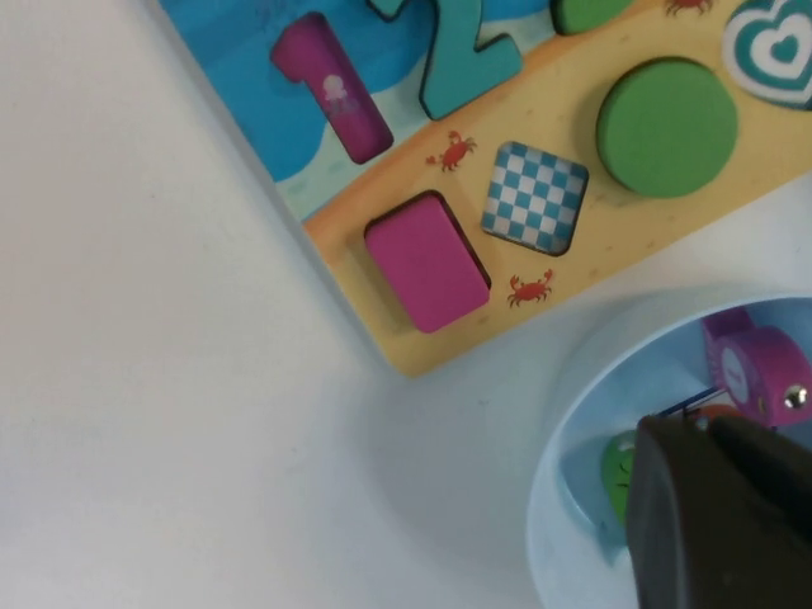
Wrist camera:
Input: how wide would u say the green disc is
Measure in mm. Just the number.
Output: 34
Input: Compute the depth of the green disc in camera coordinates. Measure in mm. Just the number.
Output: 190
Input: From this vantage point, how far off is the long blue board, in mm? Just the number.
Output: 198
